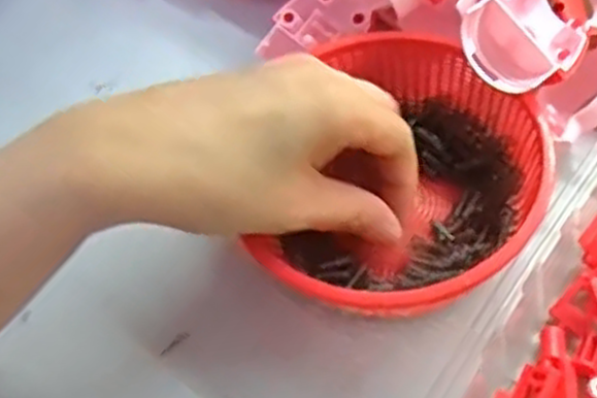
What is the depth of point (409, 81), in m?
0.332
